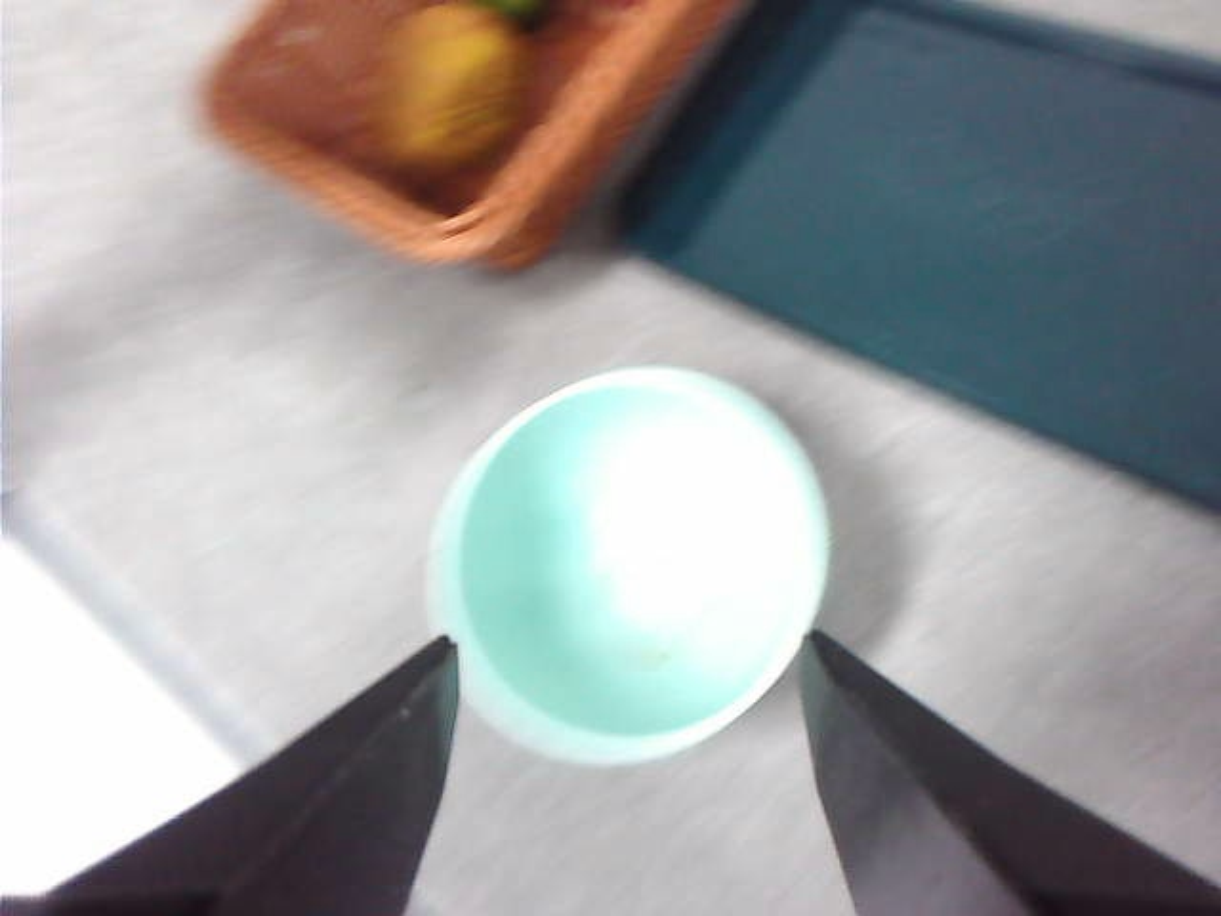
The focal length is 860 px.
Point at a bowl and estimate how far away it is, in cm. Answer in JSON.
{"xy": [624, 590], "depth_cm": 31.6}
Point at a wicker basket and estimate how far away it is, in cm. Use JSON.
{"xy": [290, 90], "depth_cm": 41.6}
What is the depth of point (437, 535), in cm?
34.6
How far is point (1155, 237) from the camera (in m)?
0.299
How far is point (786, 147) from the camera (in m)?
0.357
